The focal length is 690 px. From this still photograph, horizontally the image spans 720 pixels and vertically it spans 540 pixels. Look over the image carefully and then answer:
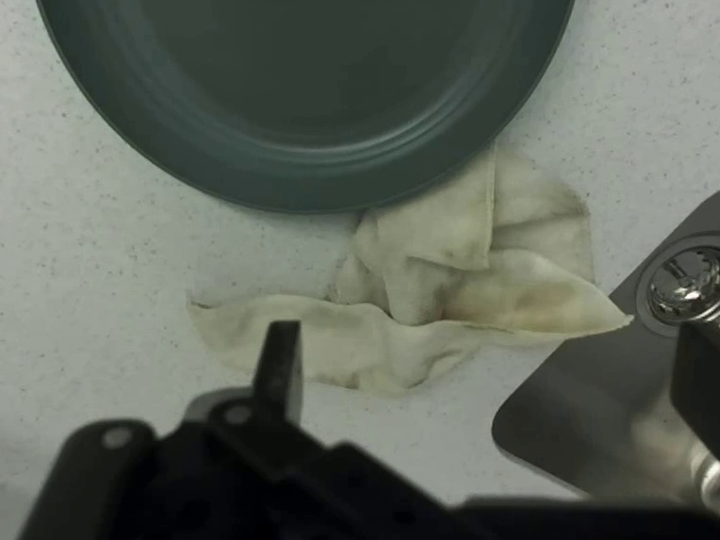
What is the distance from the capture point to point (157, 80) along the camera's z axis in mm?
351

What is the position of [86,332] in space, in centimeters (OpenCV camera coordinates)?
(-17.4, 3.9, 43.7)

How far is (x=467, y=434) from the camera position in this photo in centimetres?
51.4

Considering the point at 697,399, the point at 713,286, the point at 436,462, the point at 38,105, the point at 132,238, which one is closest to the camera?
the point at 697,399

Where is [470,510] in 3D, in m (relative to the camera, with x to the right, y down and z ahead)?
(0.015, 0.033, 0.095)

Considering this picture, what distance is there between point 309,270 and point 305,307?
0.079 ft

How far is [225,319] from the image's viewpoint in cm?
42.9

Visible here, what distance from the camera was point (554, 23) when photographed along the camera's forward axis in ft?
1.124

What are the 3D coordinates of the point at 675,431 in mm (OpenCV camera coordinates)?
(243, 124, 541)

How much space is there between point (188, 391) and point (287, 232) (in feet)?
0.452

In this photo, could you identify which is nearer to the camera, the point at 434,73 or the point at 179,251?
the point at 434,73

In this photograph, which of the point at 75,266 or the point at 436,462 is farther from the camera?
the point at 436,462

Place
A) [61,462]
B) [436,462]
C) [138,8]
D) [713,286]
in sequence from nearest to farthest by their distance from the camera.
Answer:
[61,462] < [138,8] < [713,286] < [436,462]

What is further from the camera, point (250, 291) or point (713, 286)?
point (713, 286)

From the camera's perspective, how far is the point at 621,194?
1.375ft

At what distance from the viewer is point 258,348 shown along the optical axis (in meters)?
0.440

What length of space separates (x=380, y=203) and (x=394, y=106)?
0.053 m

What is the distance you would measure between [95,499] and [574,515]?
6.5 cm

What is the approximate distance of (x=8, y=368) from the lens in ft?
1.464

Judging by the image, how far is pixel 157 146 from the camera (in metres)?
0.356

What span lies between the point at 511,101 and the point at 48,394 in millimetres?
346

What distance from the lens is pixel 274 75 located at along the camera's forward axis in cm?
36.1

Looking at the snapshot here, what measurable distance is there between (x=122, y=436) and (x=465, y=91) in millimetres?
300
